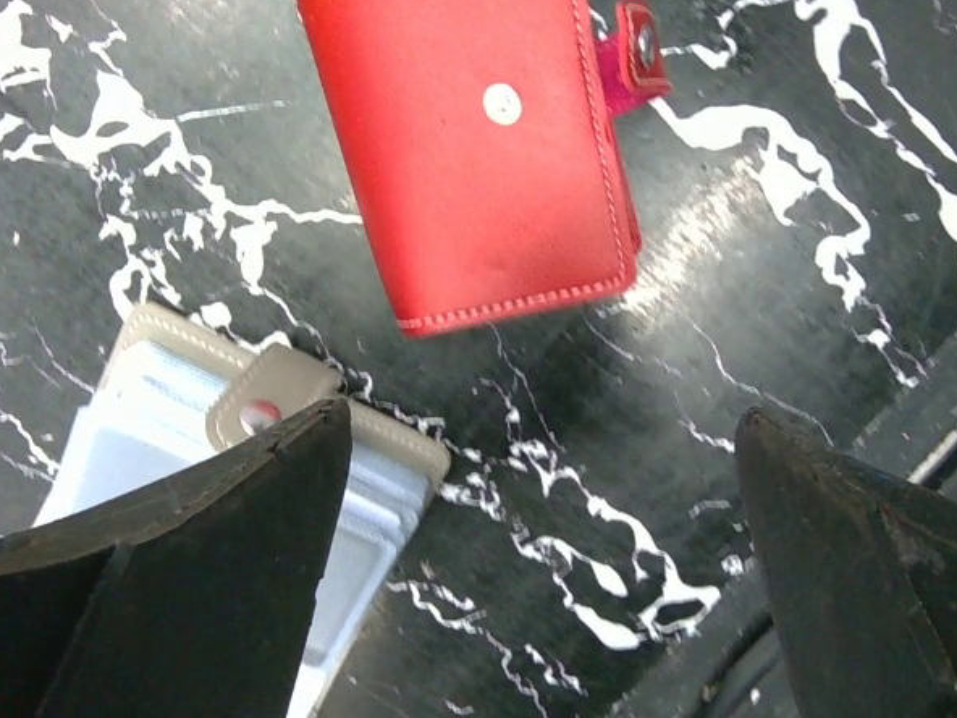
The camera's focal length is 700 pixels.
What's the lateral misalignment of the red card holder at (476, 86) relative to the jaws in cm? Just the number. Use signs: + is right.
-1.6

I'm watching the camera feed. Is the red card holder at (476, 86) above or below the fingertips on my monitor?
above

